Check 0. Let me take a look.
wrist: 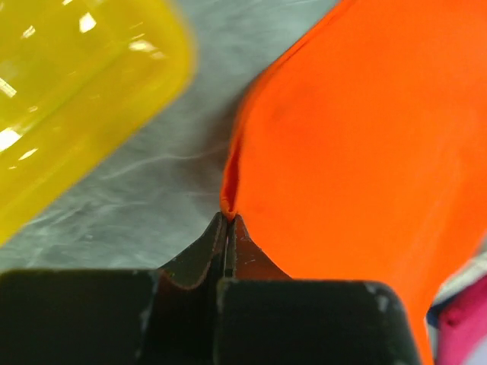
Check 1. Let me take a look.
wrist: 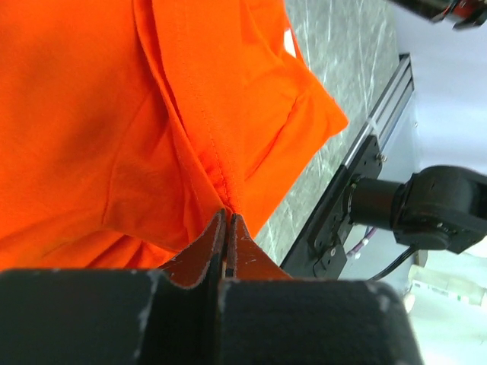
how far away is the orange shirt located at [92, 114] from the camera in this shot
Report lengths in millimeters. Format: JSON {"result_mm": 154}
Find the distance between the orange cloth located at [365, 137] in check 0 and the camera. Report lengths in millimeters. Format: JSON {"result_mm": 258}
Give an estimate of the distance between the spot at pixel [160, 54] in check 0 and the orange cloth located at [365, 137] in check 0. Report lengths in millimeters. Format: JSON {"result_mm": 201}
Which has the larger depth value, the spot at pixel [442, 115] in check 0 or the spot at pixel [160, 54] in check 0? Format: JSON {"result": "spot at pixel [442, 115] in check 0"}
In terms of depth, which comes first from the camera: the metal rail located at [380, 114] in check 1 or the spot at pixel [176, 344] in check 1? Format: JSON {"result": "spot at pixel [176, 344] in check 1"}
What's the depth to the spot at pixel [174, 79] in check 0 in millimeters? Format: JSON {"result_mm": 119}
